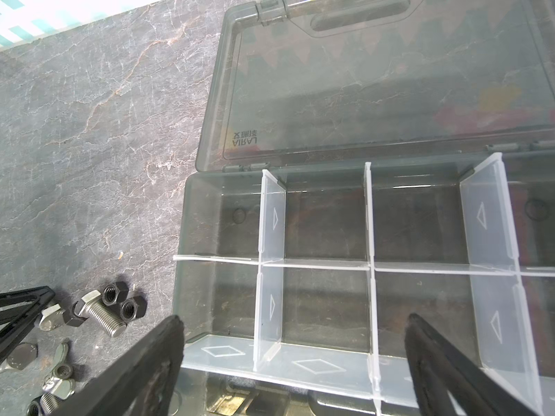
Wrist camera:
Would the NumPy slice img[:, img.shape[1] // 2:] include the part of the grey organizer box located at (187,223)?
No

Would shoving the grey organizer box located at (187,223) leftward bring it closer to the middle of the picture?
No

In an image editor, if I drag the silver screw located at (105,316) horizontally until it overlaps the gripper, which direction, right or left, do I drag?
Right

